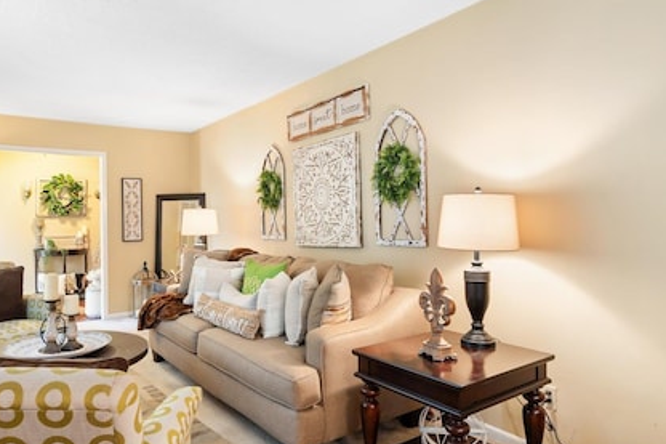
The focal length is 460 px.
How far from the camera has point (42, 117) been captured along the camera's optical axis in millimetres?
4930

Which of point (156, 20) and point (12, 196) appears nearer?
point (156, 20)

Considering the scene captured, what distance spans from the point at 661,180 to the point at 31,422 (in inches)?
93.0

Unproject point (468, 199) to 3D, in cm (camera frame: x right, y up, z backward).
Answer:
(64, 11, -229)

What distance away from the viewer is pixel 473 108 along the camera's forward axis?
273cm

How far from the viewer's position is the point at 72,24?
270 cm

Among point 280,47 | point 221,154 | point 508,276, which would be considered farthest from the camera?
point 221,154

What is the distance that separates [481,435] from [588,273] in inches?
38.9

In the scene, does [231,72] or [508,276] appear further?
[231,72]

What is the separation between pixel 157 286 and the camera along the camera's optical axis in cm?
511

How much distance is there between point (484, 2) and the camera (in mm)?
2649

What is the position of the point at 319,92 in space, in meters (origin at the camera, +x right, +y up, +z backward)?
(-0.13, 1.07, -3.83)

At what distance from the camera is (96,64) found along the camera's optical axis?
11.1ft

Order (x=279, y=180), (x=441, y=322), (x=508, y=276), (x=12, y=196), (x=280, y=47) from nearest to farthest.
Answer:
(x=441, y=322), (x=508, y=276), (x=280, y=47), (x=279, y=180), (x=12, y=196)

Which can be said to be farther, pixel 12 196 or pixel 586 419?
pixel 12 196

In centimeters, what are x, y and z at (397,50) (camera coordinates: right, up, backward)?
(42, 116, -316)

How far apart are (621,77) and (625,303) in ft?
3.26

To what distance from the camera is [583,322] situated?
91.4 inches

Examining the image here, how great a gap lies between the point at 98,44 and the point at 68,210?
447 centimetres

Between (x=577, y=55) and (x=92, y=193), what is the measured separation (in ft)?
22.0

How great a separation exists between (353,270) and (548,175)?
1224 mm

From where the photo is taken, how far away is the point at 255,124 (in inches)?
183

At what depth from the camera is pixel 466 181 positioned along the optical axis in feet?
9.08
